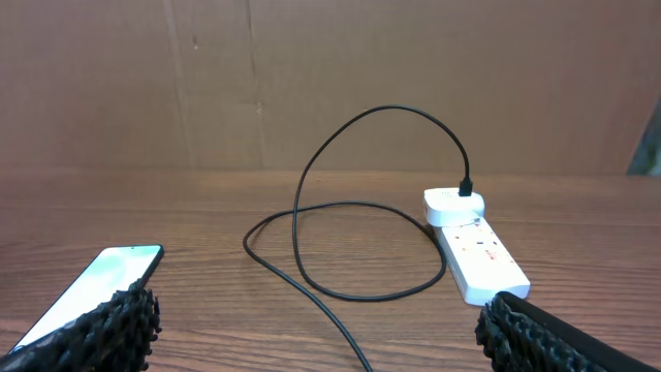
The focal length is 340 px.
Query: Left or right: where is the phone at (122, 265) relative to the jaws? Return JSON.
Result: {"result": "left"}
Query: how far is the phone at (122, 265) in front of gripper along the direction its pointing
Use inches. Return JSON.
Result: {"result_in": 9.3}
